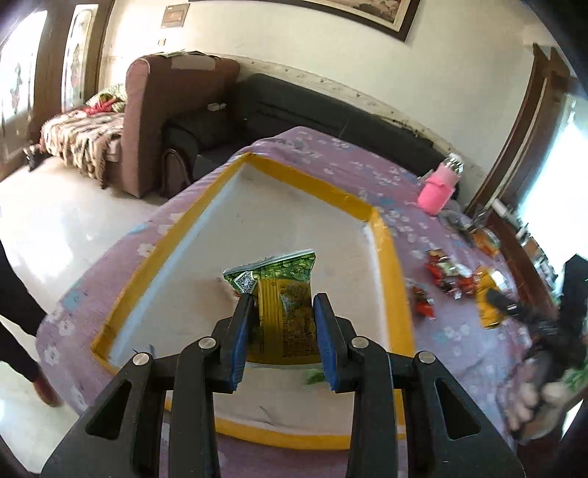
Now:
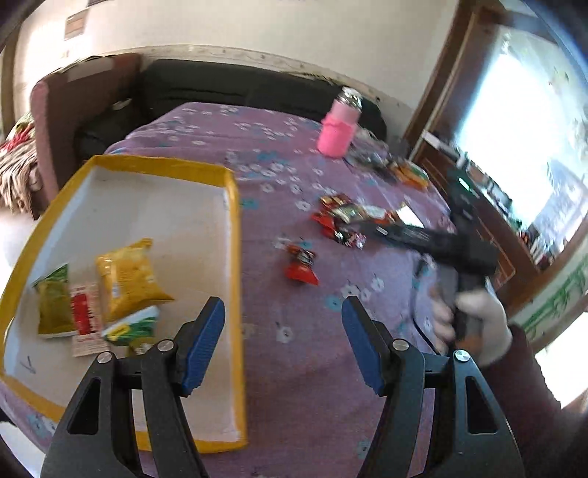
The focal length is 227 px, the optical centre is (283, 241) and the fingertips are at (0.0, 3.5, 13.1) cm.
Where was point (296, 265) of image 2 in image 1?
[423, 303]
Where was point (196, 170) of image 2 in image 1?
[348, 201]
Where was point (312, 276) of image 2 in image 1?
[433, 313]
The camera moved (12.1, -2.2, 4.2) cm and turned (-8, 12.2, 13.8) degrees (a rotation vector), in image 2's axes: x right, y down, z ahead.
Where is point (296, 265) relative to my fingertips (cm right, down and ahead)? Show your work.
Match in image 1: (423, 303)
Lens distortion: too large to triangulate
Depth: about 24.7 cm
Right of the camera = (x - centre x) * depth / focal length = (296 - 283) * 24.7 / 227 = 1.4 cm
Down from the camera = (y - centre y) * depth / focal length = (265 - 241) * 24.7 / 227 = 2.6 cm
From the fingertips = (right, down, depth) - fingertips = (1.4, 2.6, 24.7) - (0.0, 3.5, 13.1) = (1.4, -0.9, 11.6) cm
Is that point where the fingertips would close? no
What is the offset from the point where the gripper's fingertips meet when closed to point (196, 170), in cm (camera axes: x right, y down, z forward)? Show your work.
Match in image 1: (348, 201)
Lens distortion: too large to triangulate
Depth: about 28.2 cm
Right of the camera: about -11.9 cm
Down from the camera: about -9.7 cm
From the fingertips = (right, down, depth) - fingertips = (-11.9, -9.7, 28.2) - (0.0, 3.5, 13.1) = (-11.9, -13.2, 15.1) cm
Is that point where the fingertips would close? no
